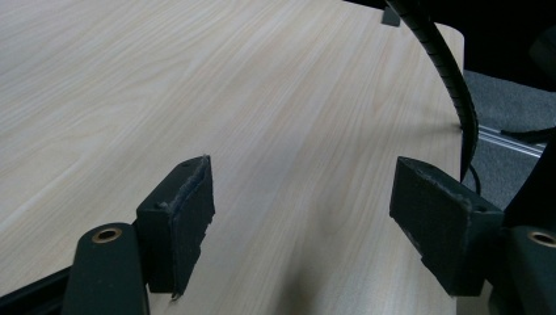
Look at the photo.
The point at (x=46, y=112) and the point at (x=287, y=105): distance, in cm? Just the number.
17.7
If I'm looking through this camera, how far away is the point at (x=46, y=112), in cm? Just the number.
20.4
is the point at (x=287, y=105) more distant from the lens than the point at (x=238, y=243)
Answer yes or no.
yes
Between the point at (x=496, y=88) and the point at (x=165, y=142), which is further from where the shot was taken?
point at (x=496, y=88)
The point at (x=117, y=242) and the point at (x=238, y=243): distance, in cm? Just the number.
9.3
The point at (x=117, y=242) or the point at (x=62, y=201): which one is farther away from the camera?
point at (x=62, y=201)
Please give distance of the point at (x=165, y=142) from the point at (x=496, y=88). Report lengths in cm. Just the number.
162.6
